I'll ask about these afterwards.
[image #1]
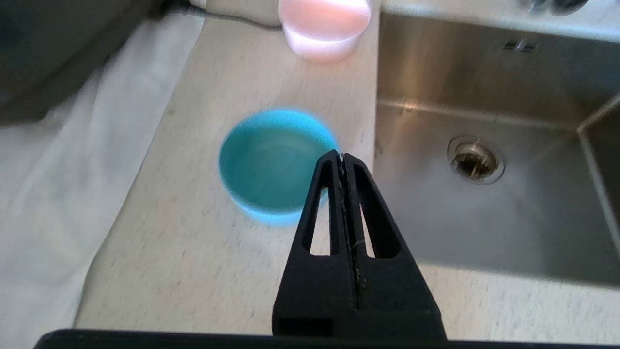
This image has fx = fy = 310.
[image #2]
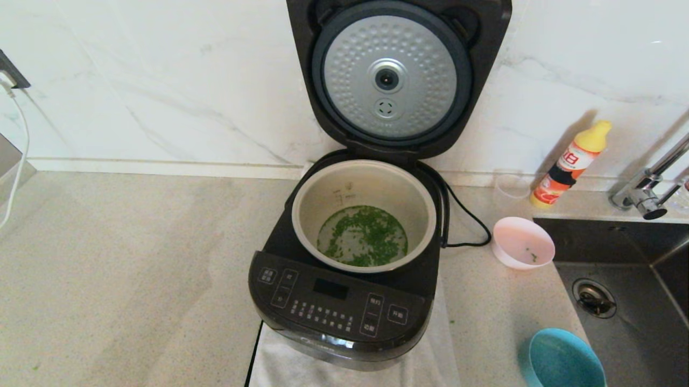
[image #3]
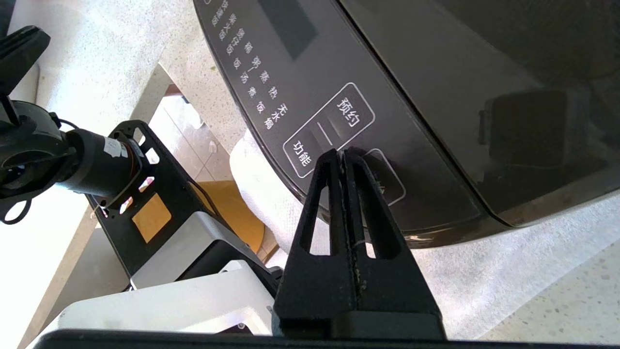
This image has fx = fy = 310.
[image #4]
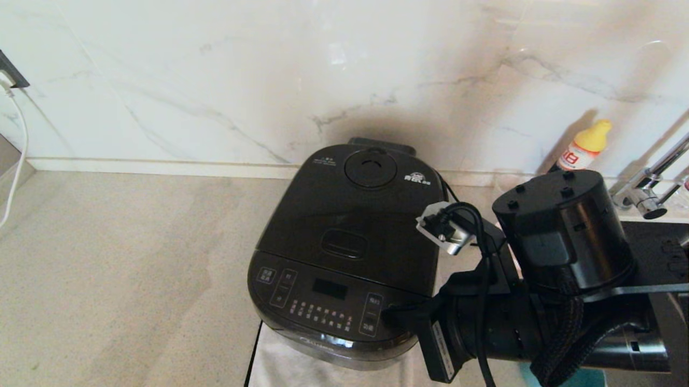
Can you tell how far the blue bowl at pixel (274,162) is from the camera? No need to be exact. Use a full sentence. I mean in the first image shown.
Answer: The camera is separated from the blue bowl at pixel (274,162) by 32 cm.
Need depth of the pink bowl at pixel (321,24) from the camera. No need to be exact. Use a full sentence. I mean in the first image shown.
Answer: The distance between the lens and the pink bowl at pixel (321,24) is 43 cm.
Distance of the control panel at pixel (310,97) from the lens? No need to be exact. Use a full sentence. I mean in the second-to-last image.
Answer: The depth of the control panel at pixel (310,97) is 14 cm.
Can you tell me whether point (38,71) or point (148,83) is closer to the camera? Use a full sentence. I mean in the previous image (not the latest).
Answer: Weighing point (38,71) against point (148,83) for camera distance, the nearer is point (148,83).
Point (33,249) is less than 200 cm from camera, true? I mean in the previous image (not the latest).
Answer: yes
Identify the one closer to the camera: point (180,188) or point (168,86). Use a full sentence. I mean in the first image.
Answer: Between point (180,188) and point (168,86), the one more in the foreground is point (180,188).
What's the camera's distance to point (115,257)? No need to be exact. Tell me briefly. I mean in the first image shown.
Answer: Measured from the camera, point (115,257) is 28 cm away.
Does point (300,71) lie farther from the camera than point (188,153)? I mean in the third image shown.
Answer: no
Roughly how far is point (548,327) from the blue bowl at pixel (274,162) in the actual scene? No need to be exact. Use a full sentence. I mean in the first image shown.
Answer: The segment joining point (548,327) and the blue bowl at pixel (274,162) has a length of 29 cm.
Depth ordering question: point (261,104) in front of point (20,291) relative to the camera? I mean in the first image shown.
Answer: no
